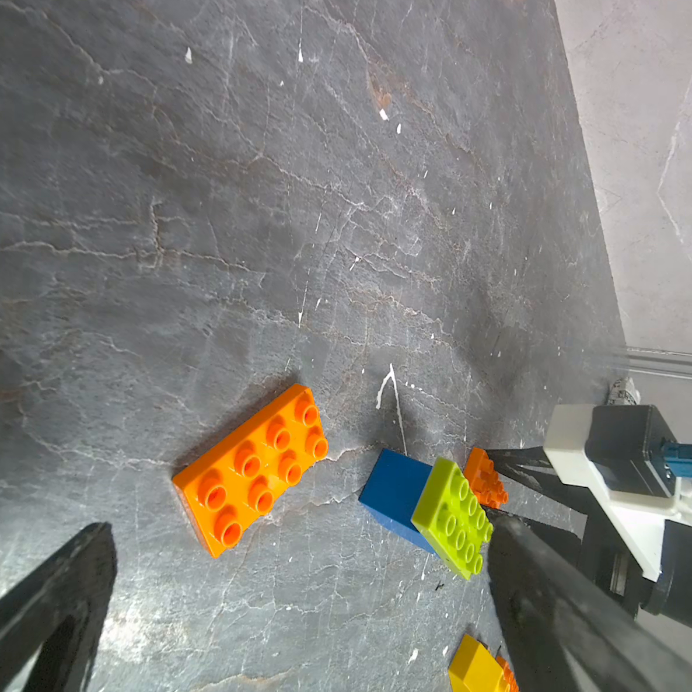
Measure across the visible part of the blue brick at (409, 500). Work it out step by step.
Physical size ≈ 3.7 cm
Edges: (394, 531), (428, 464)
Size in the image = √((428 - 394)² + (531 - 464)²) = 75 px
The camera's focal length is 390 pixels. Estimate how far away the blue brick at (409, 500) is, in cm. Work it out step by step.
Distance = focal length × physical size / size in the image = 390 × 3.7 / 75 = 19.2 cm
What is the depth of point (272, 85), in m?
0.155
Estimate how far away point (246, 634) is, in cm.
16.6
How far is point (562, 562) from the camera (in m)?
0.077
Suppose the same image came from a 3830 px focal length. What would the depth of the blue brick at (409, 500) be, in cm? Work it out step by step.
Distance = focal length × physical size / size in the image = 3830 × 3.7 / 75 = 188.9 cm
